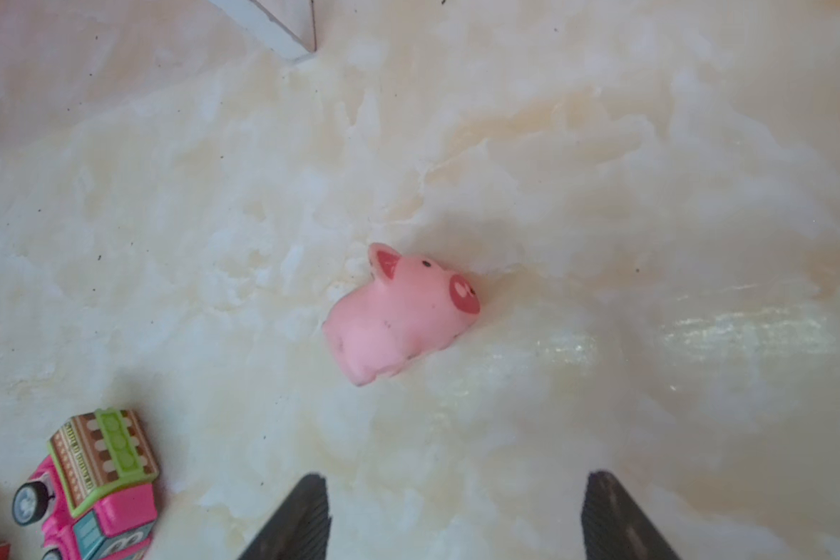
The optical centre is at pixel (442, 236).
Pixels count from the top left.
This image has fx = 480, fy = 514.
1. Roughly where is the pink car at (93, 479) relative to the camera, in m? Use x right, y down, z forward for the axes and give x, y, z.
(-0.122, 0.081, 0.162)
2. Could you estimate how far the pink pig is from the gripper's fingertips in each direction? Please give signed x, y, z in m, where the axes are x right, y down, z forward.
(-0.014, -0.026, 0.043)
